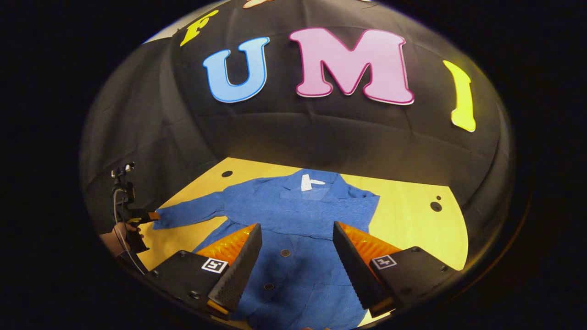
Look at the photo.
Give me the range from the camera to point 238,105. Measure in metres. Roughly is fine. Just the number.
0.51
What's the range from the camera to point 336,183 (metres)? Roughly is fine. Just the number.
0.48
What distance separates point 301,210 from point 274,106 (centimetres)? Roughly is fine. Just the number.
39
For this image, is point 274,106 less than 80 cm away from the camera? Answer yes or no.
Yes.
